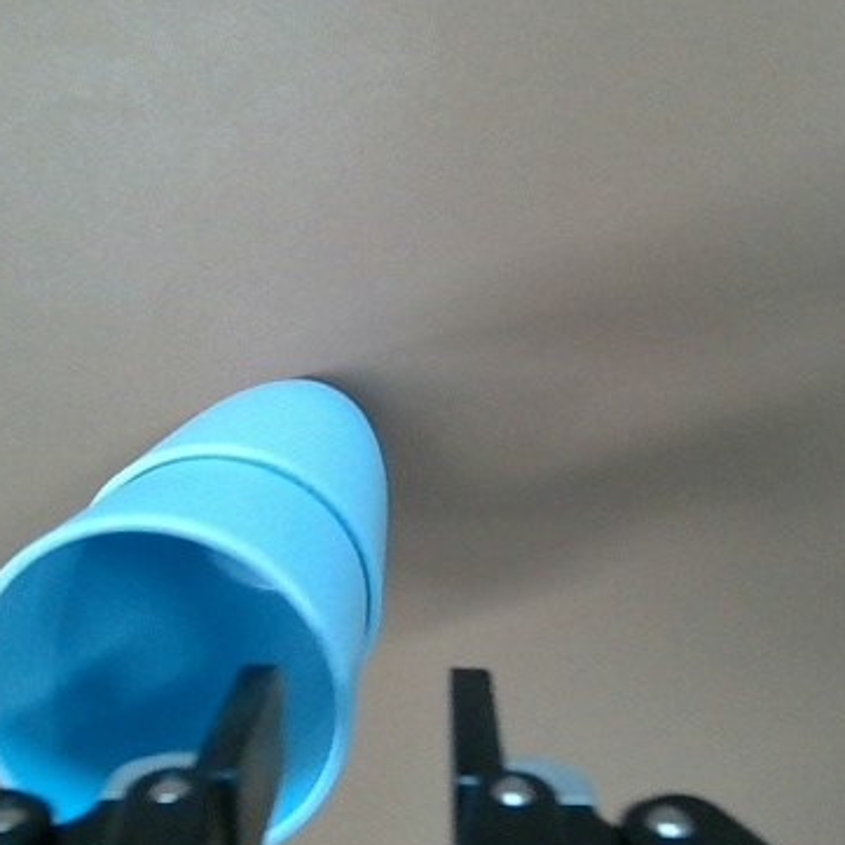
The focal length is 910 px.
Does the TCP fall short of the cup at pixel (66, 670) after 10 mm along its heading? Yes.
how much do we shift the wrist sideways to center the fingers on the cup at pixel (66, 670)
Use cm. My estimate is 6.8 cm left.
